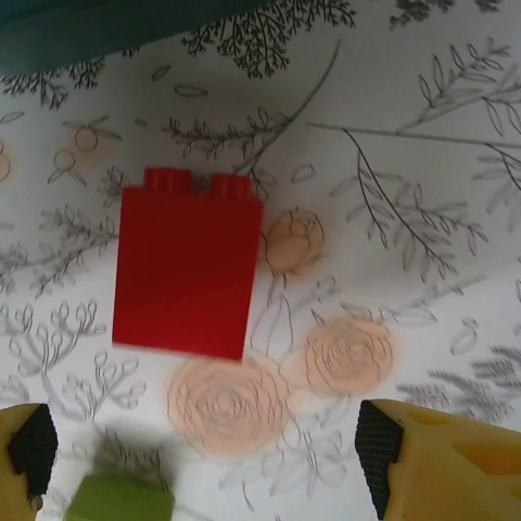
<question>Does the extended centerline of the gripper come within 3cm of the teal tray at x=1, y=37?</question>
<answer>no</answer>
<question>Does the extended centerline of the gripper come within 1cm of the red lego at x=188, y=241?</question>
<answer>no</answer>
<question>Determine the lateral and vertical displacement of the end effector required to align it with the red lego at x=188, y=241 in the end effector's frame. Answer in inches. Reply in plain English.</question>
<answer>In the gripper frame, pointing the fingers straight at the red lego at x=188, y=241 calls for a shift of 0.2in left and 1.4in up.</answer>
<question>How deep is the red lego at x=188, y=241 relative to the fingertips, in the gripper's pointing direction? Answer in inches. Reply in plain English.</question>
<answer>Measured along the approach axis, the fingertips are short of the red lego at x=188, y=241 by 0.7in.</answer>
